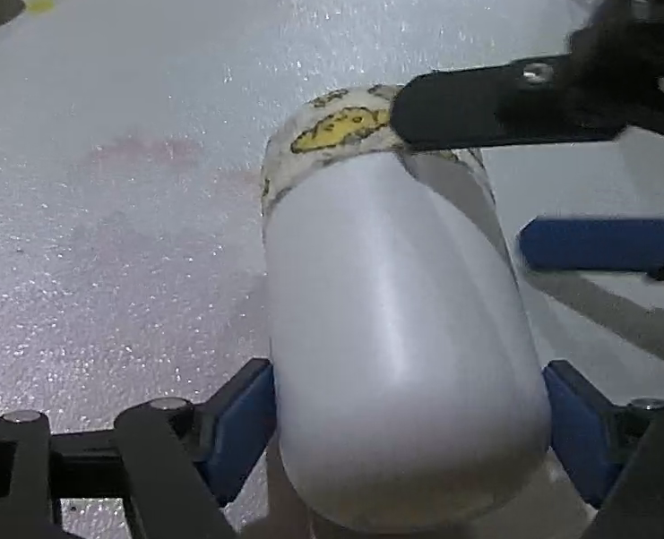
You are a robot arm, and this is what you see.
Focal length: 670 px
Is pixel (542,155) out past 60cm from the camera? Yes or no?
no
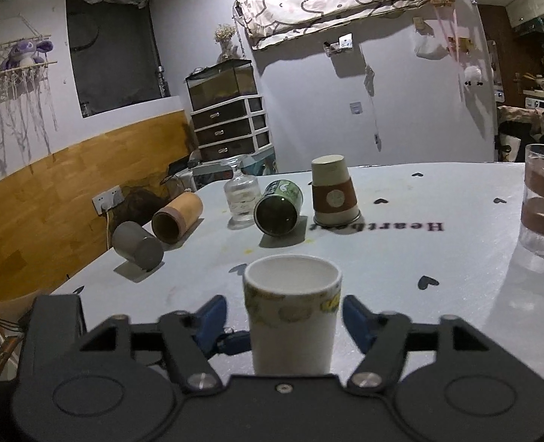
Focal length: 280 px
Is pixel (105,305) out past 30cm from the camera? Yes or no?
yes
